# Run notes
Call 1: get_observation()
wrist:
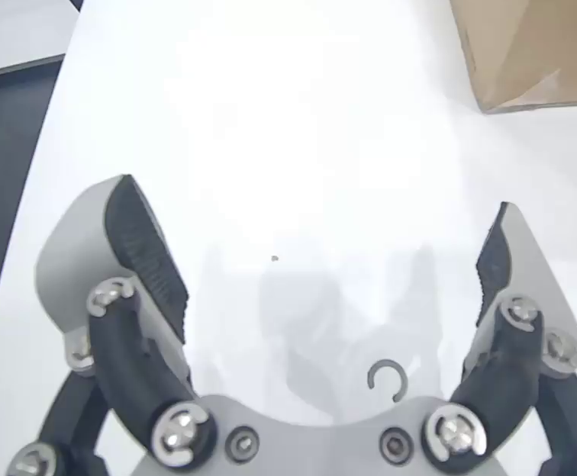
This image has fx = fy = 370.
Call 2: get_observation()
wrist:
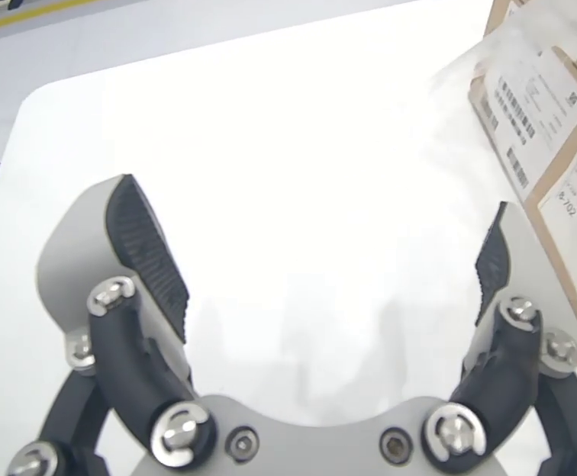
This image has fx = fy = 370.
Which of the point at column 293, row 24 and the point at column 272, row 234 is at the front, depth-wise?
point at column 272, row 234
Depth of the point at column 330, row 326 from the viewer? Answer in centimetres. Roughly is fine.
23
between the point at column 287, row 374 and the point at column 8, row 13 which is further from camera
point at column 8, row 13
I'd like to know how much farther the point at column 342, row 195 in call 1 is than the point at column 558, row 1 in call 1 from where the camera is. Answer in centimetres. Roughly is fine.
8
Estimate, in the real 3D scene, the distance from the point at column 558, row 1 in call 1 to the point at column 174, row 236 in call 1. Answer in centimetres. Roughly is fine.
23
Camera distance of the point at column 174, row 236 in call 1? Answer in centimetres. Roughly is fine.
22
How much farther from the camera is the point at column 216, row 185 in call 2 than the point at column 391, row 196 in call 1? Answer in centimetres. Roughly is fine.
9
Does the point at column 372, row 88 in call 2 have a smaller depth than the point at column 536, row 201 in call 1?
No.
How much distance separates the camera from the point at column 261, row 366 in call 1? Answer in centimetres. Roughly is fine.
19
